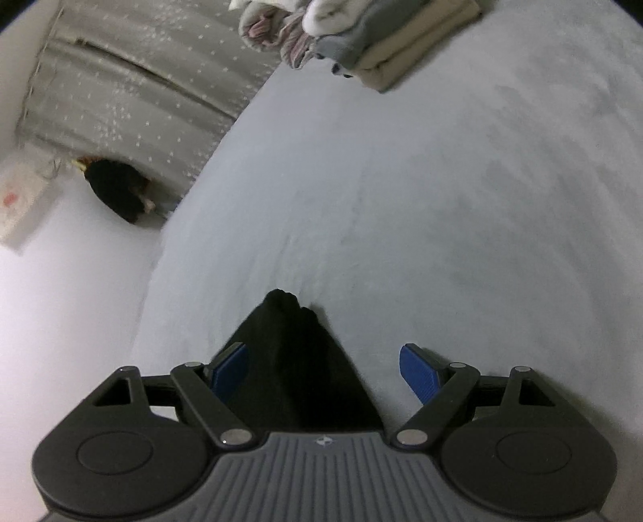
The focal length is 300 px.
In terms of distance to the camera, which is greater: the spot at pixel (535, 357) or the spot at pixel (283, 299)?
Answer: The spot at pixel (283, 299)
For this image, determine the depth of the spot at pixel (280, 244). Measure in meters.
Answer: Approx. 0.347 m
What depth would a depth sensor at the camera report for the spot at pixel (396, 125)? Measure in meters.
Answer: Approx. 0.253 m
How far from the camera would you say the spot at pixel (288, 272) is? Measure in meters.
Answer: Approx. 0.306 m
